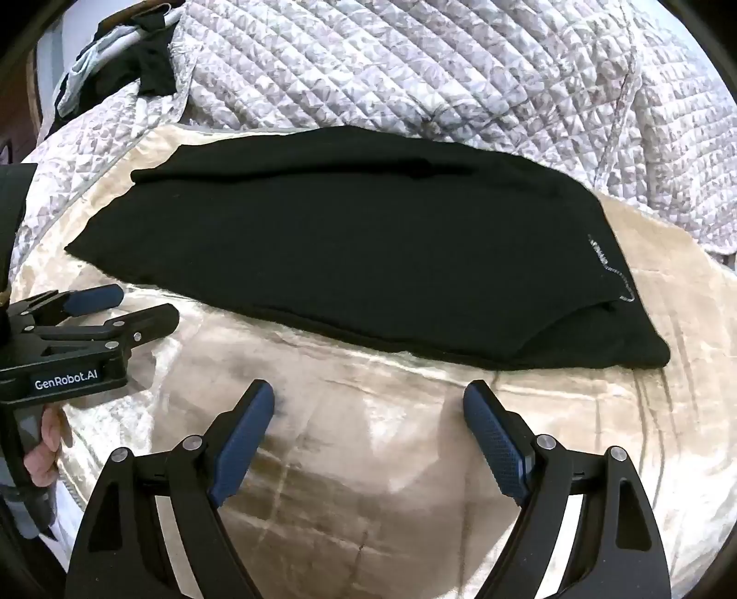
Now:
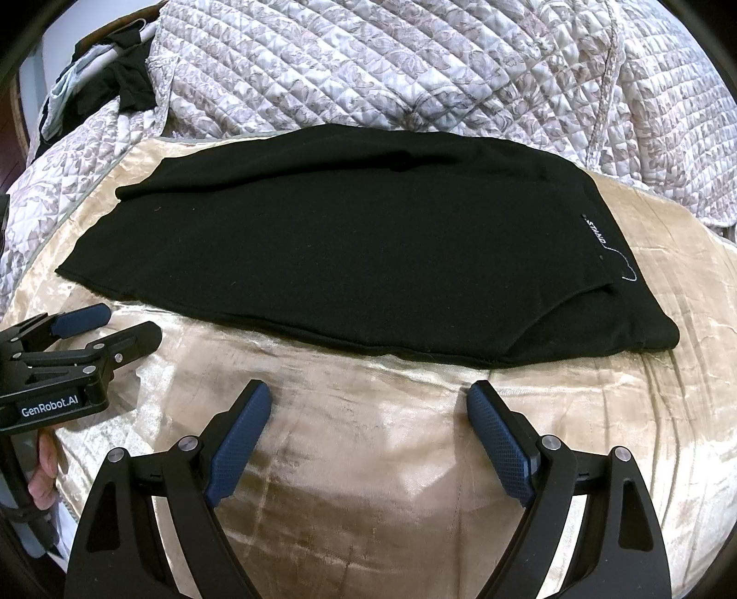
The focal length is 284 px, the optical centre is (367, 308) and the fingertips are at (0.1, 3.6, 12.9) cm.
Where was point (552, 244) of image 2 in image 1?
[558, 260]
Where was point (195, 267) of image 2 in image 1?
[215, 256]
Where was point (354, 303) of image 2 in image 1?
[375, 302]
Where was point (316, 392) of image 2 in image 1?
[336, 383]
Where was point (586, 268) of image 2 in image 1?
[589, 285]
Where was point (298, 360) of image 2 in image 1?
[318, 353]
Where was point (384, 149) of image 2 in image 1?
[402, 155]
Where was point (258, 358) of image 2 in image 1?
[279, 348]
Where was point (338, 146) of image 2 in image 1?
[357, 149]
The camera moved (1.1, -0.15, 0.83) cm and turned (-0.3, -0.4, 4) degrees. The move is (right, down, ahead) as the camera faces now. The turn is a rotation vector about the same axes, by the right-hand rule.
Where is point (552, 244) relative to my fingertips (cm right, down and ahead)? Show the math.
Match in image 1: (558, 260)
Lens distortion: too large to triangulate
Depth by eye ≈ 15.8 cm
Right of the camera ≈ 12.5 cm
Down from the camera ≈ -4.3 cm
From the fingertips = (right, down, depth) - fingertips = (12.5, -4.3, 15.8) - (0.1, 3.6, 12.9) = (12.4, -7.9, 2.9) cm
If I closed now, would that point be between the fingertips? no
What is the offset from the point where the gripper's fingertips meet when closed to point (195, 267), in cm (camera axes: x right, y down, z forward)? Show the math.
Match in image 1: (215, 256)
Lens distortion: too large to triangulate
Depth by eye ≈ 16.4 cm
Right of the camera ≈ -11.6 cm
Down from the camera ≈ -2.7 cm
From the fingertips = (right, down, depth) - fingertips = (-11.6, -2.7, 16.4) - (0.1, 3.6, 12.9) = (-11.7, -6.3, 3.5) cm
If I closed now, would that point be between the fingertips? no
